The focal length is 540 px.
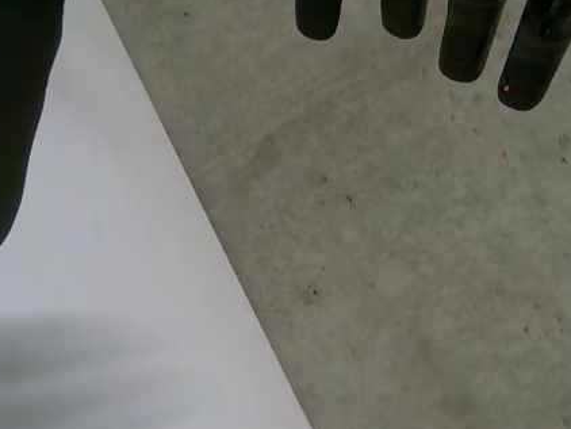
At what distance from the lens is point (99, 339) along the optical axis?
34.6cm

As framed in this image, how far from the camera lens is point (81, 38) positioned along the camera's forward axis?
0.621 meters

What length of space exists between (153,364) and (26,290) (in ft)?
0.372

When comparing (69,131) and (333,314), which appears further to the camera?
(333,314)

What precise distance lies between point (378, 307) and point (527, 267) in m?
0.167

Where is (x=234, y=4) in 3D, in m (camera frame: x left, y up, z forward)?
(0.068, 0.282, 0.723)

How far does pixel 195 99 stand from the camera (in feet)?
2.363

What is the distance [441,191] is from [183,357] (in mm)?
344

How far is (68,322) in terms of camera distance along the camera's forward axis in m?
0.328

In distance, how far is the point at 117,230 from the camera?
44.4cm

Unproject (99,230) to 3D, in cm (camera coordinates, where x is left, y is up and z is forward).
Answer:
(14.5, -1.3, 41.9)

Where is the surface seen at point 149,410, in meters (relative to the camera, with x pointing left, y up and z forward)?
(0.090, -0.130, 0.352)

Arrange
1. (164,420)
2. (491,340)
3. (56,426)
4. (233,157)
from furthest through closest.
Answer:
(233,157) → (491,340) → (164,420) → (56,426)

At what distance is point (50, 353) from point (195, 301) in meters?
0.214

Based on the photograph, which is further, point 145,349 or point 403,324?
point 403,324

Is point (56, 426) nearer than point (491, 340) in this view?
Yes

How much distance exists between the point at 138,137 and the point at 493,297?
432 millimetres

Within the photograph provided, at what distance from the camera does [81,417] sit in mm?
294

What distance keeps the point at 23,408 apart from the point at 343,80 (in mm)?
515

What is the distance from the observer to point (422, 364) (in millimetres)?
583

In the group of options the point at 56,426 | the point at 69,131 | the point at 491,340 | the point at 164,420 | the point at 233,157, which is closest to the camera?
the point at 56,426

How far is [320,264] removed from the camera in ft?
2.083

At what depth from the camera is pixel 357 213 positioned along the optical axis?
2.067 ft
